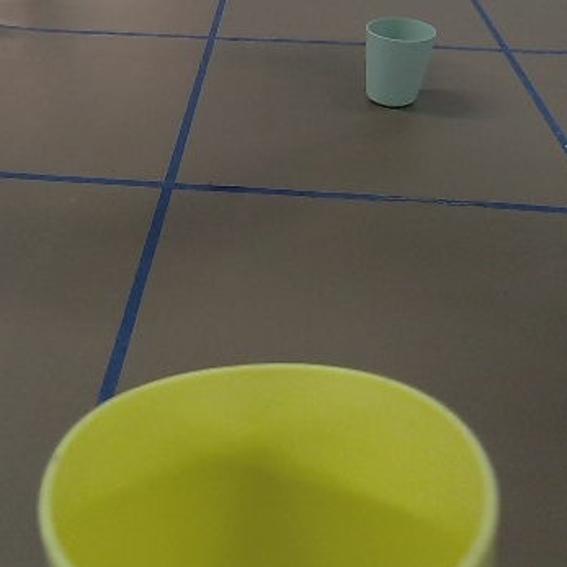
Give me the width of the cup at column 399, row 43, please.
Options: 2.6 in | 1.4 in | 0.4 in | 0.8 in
2.6 in

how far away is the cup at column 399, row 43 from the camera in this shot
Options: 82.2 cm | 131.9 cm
82.2 cm

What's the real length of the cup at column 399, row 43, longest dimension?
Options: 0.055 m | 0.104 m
0.104 m

